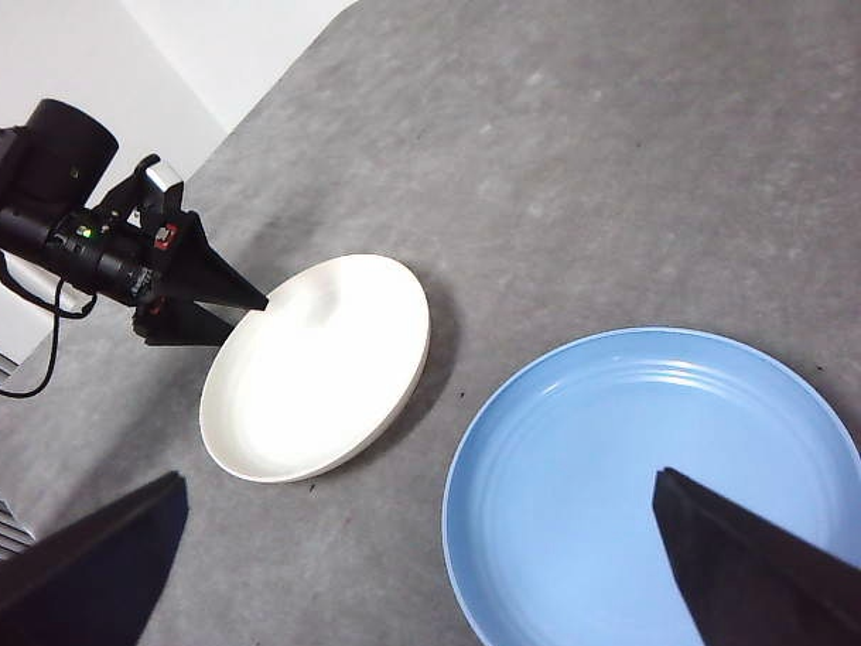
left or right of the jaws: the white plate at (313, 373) From what I can see, left.
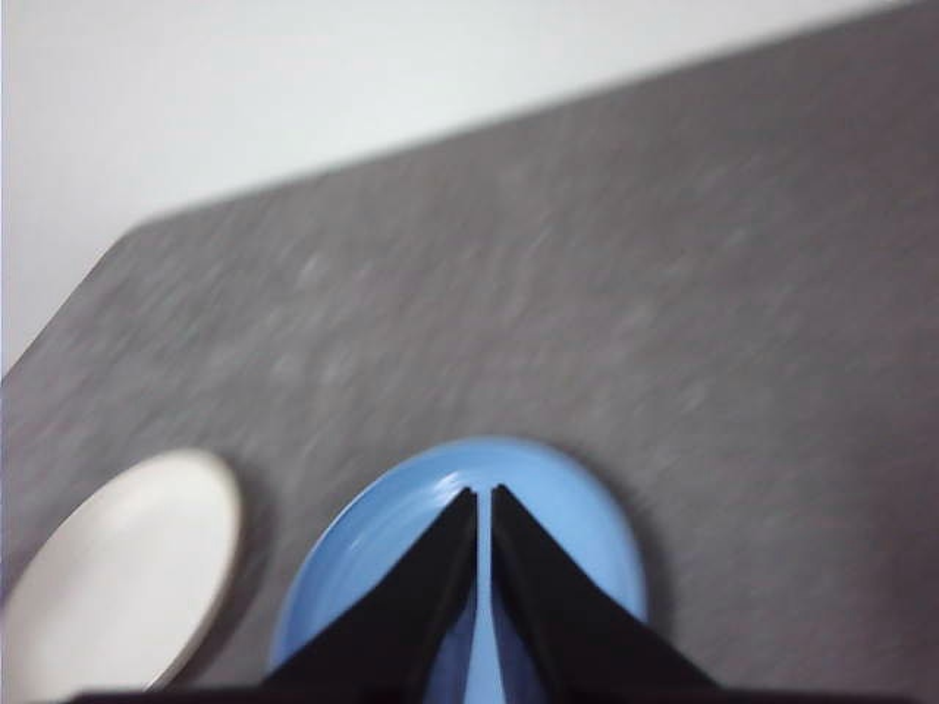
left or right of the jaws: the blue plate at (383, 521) From what I can see, left.
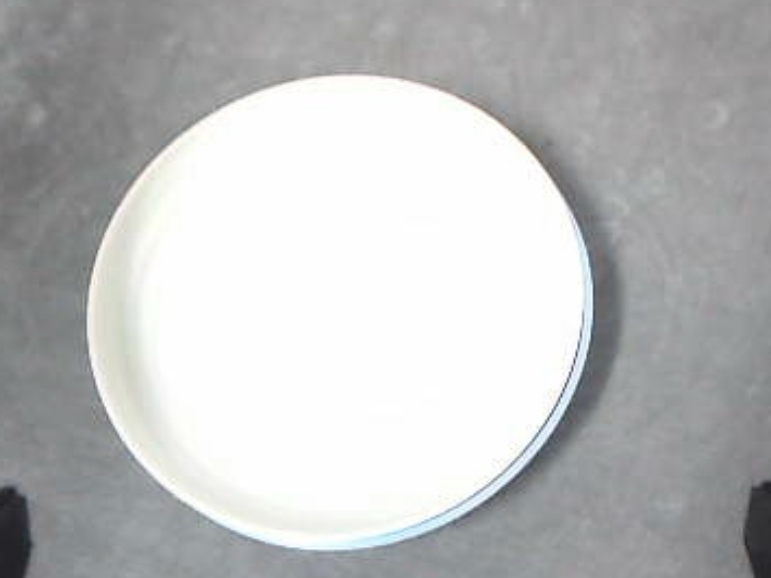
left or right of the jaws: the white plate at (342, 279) From what I can see, left.
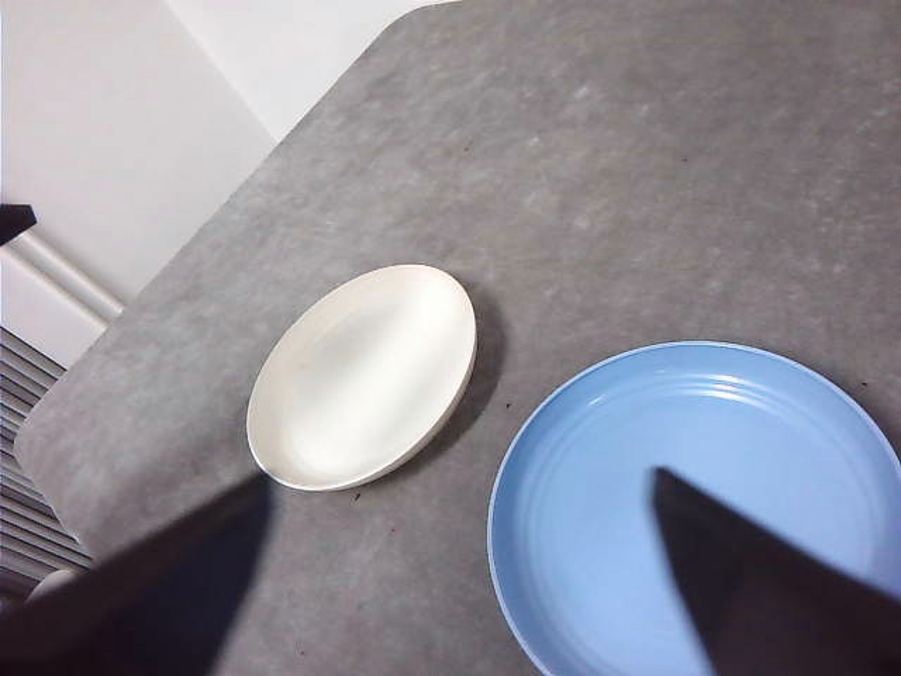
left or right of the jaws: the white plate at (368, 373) From what I can see, left.
